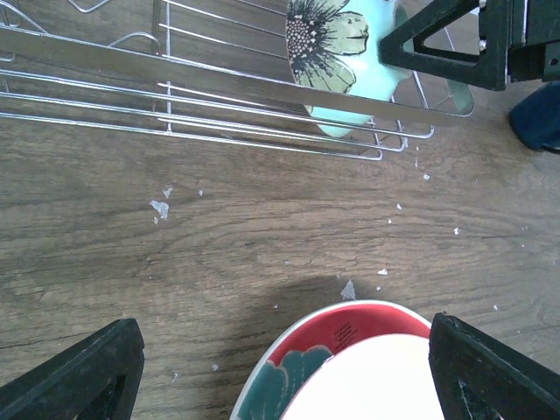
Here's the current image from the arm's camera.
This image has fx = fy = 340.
Keeping the gripper fixed, to line up with it the bowl seen at (335, 327) would have to be pushed in this view to the left.
To reach the bowl seen at (335, 327), the rack seen at (205, 74) would have to move horizontally in the image, toward the right.
The vertical direction in the image that takes the gripper away from the rack seen at (205, 74) is down.
the on-screen vertical direction for getting the rack seen at (205, 74) to the bowl seen at (335, 327) is down
